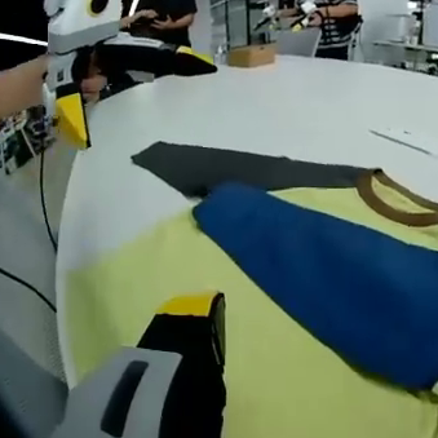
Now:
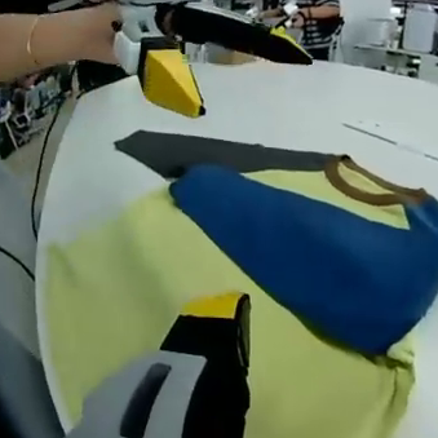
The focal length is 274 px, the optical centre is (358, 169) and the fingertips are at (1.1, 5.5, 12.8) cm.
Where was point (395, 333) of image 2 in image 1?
out of view
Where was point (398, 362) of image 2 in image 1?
out of view
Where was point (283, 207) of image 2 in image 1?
[314, 230]
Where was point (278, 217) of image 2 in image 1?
[309, 242]
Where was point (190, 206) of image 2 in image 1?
[216, 230]
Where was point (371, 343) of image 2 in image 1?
[415, 378]
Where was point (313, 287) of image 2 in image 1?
[353, 323]
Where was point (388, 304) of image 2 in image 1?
[430, 336]
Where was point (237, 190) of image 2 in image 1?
[265, 212]
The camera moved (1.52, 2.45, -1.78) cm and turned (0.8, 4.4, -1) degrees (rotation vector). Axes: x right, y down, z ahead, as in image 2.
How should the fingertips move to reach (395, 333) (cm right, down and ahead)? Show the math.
Same point in image 1: out of view, so can't triangulate
Depth ≈ 15.7 cm
Right of the camera ≈ 2.4 cm
Down from the camera ≈ 10.8 cm
From the fingertips = (right, down, depth) − fingertips = (2.4, 10.8, 15.7) − (1.1, 5.5, 12.8) = (1.3, 5.3, 2.9) cm
Between the fingers? no
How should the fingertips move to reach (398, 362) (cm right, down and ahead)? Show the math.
Same point in image 1: out of view, so can't triangulate
Depth ≈ 14.7 cm
Right of the camera ≈ 2.6 cm
Down from the camera ≈ 12.7 cm
From the fingertips = (right, down, depth) − fingertips = (2.6, 12.7, 14.7) − (1.1, 5.5, 12.8) = (1.5, 7.2, 1.9) cm
Between the fingers? no
